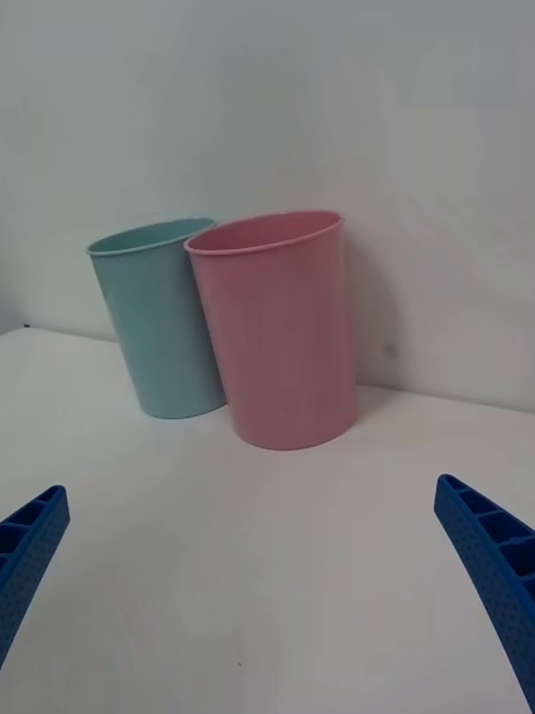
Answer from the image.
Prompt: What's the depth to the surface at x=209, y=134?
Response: About 61 cm.

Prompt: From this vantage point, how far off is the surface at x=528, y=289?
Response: About 48 cm.

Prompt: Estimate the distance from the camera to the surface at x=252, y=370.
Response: About 50 cm.

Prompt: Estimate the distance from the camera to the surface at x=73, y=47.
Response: About 68 cm.

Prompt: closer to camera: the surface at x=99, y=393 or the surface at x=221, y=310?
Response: The surface at x=221, y=310.

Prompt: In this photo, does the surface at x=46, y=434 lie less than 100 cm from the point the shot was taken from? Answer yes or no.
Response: Yes.

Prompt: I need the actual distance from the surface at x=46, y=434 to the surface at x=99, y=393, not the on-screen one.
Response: About 11 cm.

